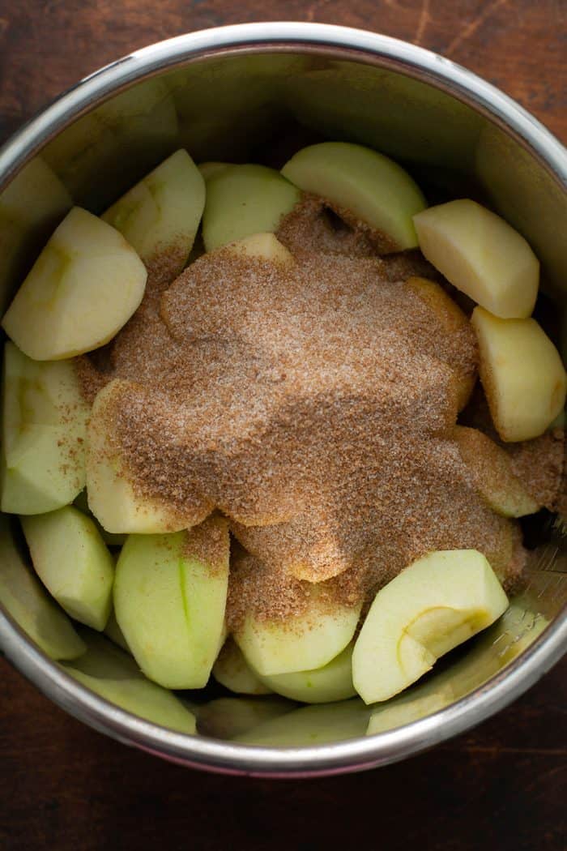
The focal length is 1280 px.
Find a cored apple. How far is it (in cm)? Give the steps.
Location: (424, 619)
Endpoints: (355, 684), (487, 562)
Apparent size = √((487 - 355)² + (684 - 562)²) = 180 px
Real size ≈ 6.4 cm
Depth = focal length · real size / apparent size = 1280 · 6.4 / 180 = 45.5 cm
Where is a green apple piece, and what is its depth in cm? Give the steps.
Location: (173, 601)
Endpoints: (167, 686), (181, 532)
Apparent size = √((181 - 167)² + (686 - 532)²) = 155 px
Real size ≈ 5.6 cm
Depth = focal length · real size / apparent size = 1280 · 5.6 / 155 = 46.2 cm
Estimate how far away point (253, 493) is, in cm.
45.7
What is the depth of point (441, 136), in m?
0.475
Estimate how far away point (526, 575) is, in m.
0.484
